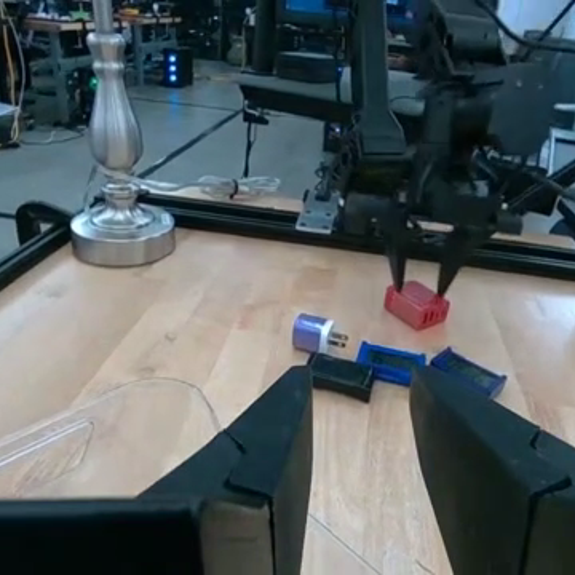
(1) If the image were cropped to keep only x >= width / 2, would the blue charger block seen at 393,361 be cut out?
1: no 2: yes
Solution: 1: no
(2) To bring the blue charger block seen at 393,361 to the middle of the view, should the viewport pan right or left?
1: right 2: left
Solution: 1: right
